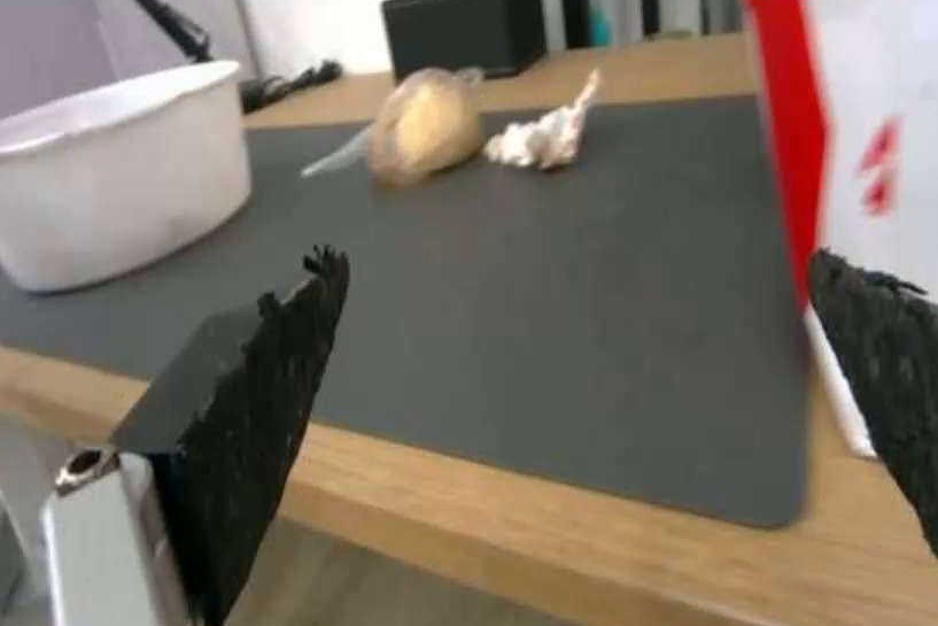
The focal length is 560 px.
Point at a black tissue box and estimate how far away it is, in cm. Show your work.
Position in the image: (485, 23)
Edge pixels: (389, 45), (542, 16)
Apparent span = √((542 - 389)² + (45 - 16)²) = 156 px
True span ≈ 22.4 cm
Distance = focal length · true span / apparent span = 560 · 22.4 / 156 = 80.4 cm
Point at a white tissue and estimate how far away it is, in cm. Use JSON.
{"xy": [542, 144], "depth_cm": 45.3}
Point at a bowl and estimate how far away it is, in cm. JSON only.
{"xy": [106, 178], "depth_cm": 41.0}
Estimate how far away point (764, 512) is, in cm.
19.5
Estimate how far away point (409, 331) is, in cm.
31.7
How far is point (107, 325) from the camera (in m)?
0.387
